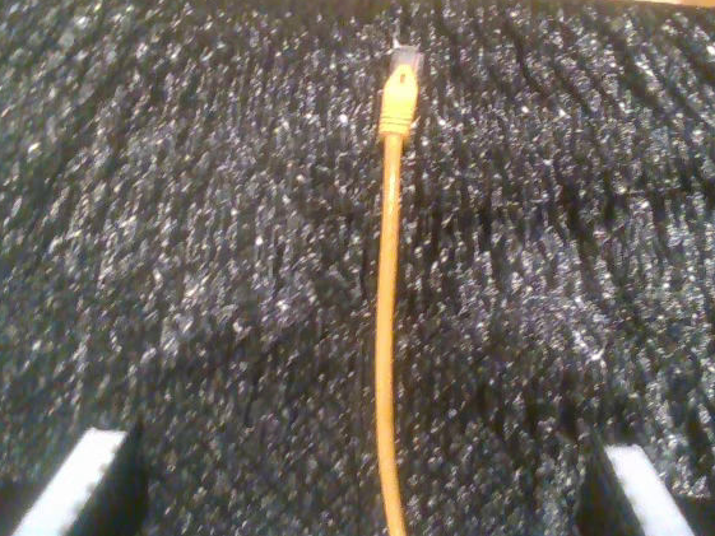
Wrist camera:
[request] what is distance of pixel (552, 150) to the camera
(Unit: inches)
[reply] 11.4 inches.
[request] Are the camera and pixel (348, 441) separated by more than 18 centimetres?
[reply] Yes.
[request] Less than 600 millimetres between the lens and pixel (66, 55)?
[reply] Yes.
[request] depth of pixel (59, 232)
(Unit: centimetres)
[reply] 29.6 centimetres.
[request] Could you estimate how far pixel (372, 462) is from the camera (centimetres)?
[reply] 28.0 centimetres.
